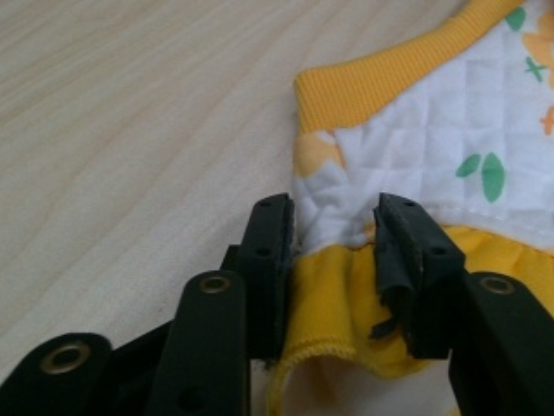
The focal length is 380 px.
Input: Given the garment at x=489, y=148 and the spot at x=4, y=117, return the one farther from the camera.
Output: the spot at x=4, y=117
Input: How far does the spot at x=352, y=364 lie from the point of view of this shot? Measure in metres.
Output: roughly 0.090 metres
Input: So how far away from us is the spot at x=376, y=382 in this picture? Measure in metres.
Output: roughly 0.093 metres
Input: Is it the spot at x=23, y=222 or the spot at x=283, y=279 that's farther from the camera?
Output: the spot at x=23, y=222
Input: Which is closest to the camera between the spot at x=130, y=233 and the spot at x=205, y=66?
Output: the spot at x=130, y=233
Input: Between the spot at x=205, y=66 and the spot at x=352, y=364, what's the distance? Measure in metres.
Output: roughly 0.111 metres
